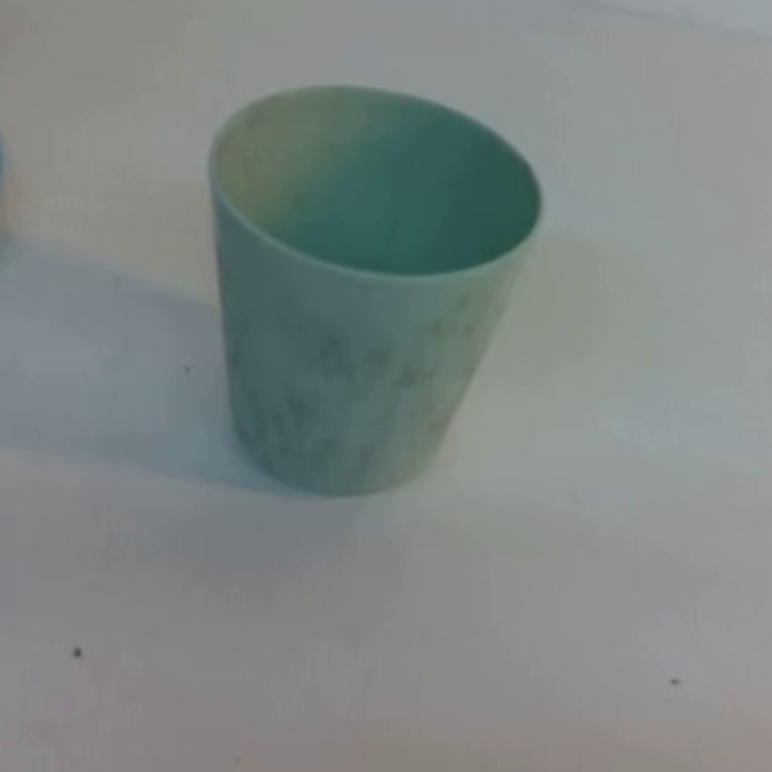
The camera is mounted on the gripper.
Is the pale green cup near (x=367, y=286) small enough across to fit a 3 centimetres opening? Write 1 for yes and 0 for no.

0

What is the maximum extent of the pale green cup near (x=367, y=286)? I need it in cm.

10.6 centimetres

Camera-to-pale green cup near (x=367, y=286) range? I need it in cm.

24.0 centimetres

